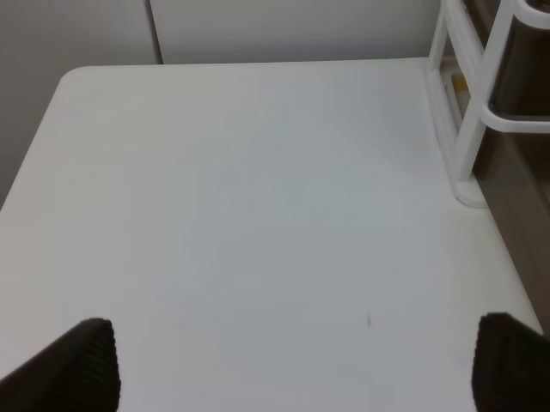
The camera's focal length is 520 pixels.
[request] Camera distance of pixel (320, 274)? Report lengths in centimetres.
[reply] Maybe 45.0 cm.
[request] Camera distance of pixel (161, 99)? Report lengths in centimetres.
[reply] Maybe 61.6 cm.
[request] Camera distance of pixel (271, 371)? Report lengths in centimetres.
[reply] Maybe 39.2 cm.
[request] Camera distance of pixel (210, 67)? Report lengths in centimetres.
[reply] Maybe 66.3 cm.
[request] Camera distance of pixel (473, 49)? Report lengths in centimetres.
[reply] Maybe 45.7 cm.
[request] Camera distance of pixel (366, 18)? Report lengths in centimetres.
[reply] Maybe 67.7 cm.
